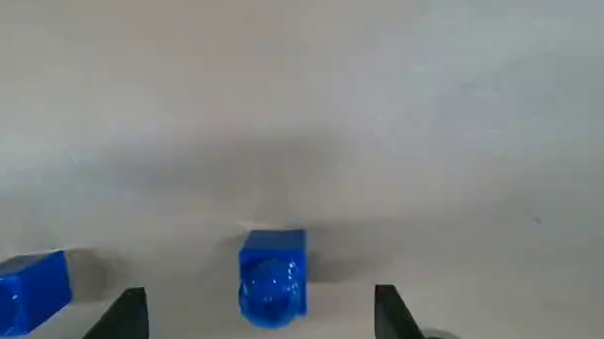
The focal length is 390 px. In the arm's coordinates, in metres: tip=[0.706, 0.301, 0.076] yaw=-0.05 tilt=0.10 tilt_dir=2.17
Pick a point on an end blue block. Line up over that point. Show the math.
End blue block: at (273, 274)
Spot straight below the gripper: (270, 270)
Error right in the image: about 0.001 m
Error up in the image: about -0.002 m
Image right, in the arm's axes = (cos(yaw), sin(yaw)) = (cos(-0.05), sin(-0.05)) = (0.999, -0.050)
Image up, in the arm's axes = (-sin(yaw), cos(yaw)) = (0.050, 0.999)
Move = error right * image right + error up * image up = 0.001 * (0.999, -0.050) + (-0.002) * (0.050, 0.999) = (0.001, -0.002) m
Goal = tip + move = (0.706, 0.301) + (0.001, -0.002) = (0.707, 0.299) m
Length of the move = sqrt(0.001^2 + (-0.002)^2) = 0.002 m
Lined up before the move (within 0.02 m)? 0.002 < 0.02, so yes
